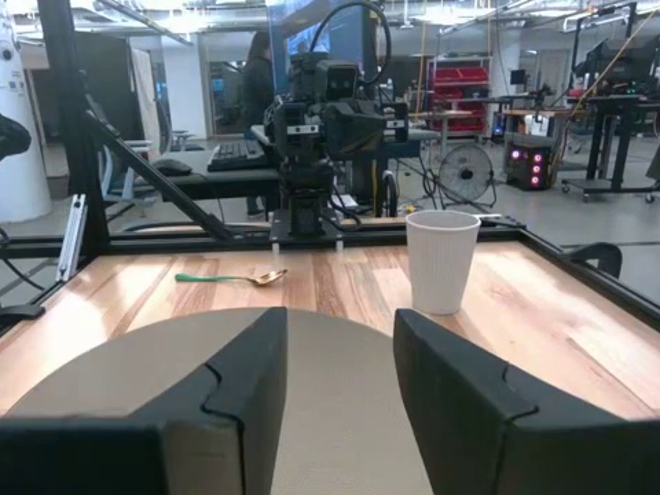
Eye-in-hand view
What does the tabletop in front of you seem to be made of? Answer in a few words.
Light-coloured wood.
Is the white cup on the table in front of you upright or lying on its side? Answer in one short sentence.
The white cup is standing upright.
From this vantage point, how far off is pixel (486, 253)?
72.5 centimetres
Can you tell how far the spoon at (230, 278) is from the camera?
64.0 centimetres
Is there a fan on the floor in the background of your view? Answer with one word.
Yes
